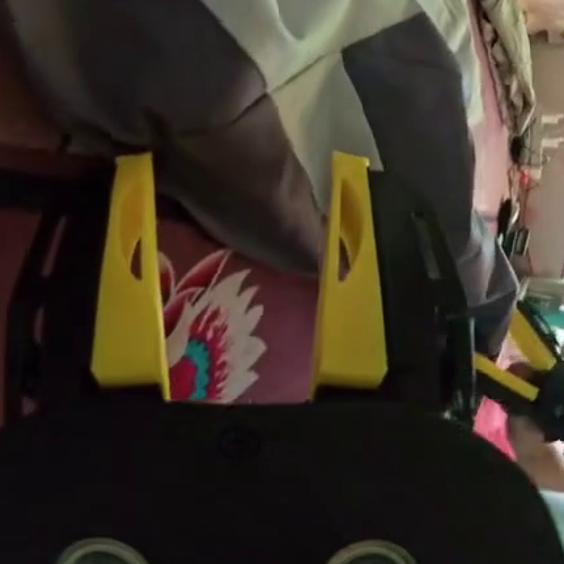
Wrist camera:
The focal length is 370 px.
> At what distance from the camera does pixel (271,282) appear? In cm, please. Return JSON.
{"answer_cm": 24.4}
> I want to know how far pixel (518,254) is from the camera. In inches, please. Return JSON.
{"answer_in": 45.1}
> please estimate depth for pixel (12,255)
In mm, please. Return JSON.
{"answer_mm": 129}
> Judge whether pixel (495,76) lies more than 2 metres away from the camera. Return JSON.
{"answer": false}
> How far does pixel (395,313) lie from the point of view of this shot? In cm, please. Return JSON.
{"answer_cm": 8.2}
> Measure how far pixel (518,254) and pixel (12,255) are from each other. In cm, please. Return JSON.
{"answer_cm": 136.9}
